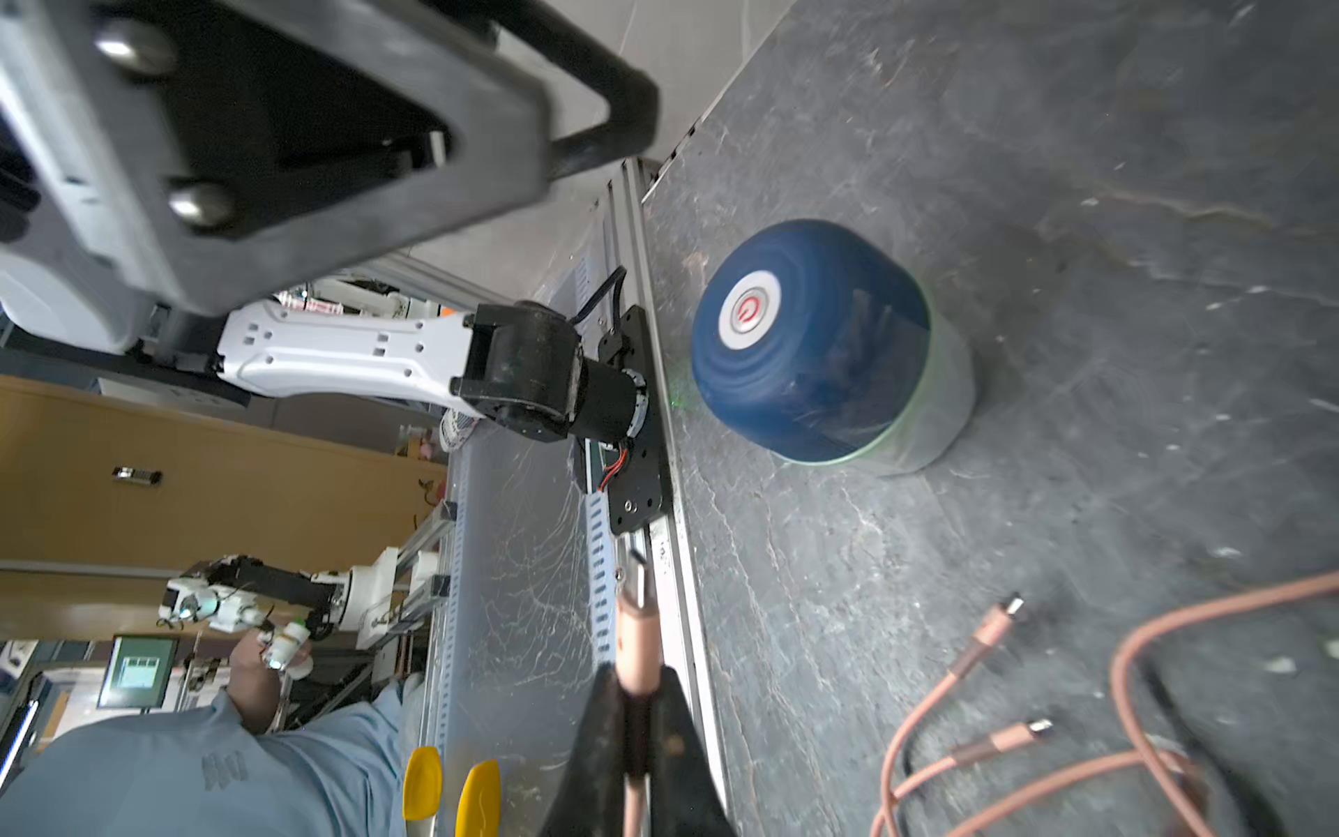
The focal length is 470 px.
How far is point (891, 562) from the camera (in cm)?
22.6
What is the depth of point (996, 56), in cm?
24.1
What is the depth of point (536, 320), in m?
0.336
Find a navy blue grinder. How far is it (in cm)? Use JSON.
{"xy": [803, 348], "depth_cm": 16.1}
